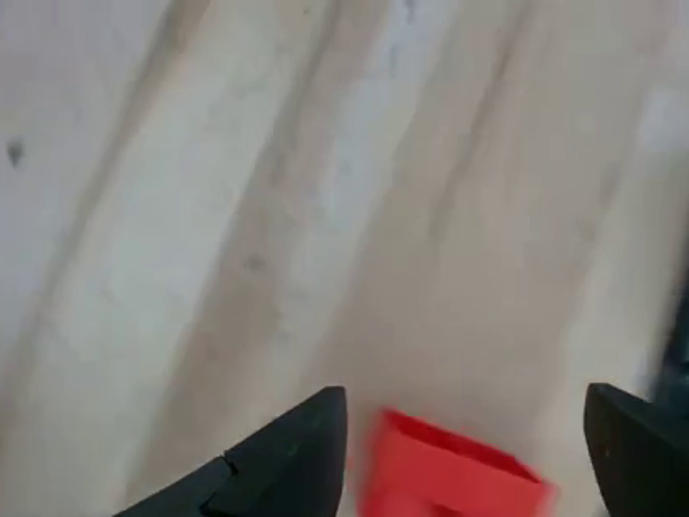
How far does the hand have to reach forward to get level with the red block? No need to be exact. 2 inches from the fingertips.
